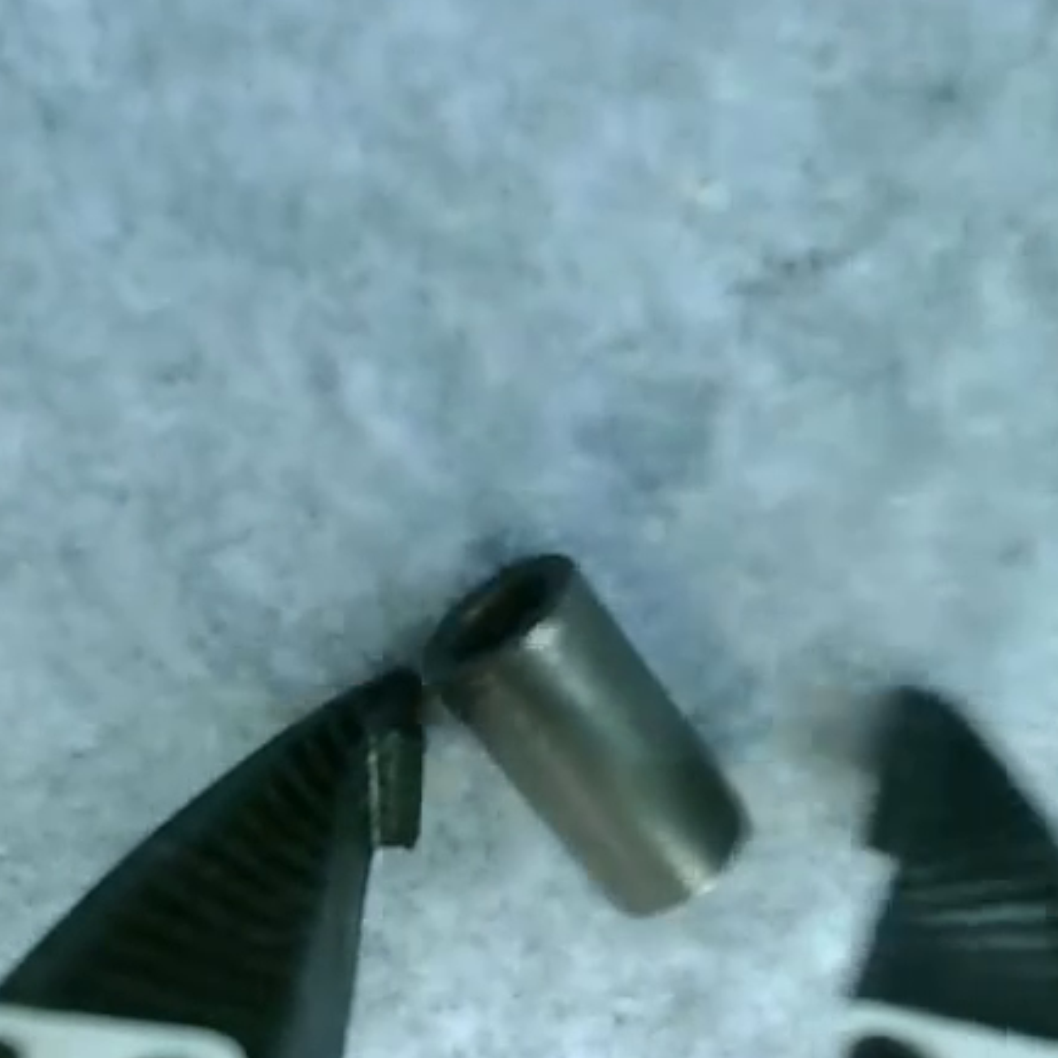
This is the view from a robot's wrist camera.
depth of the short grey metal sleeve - 4.0 in.
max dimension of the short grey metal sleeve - 1.4 in.
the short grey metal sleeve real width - 0.7 in.
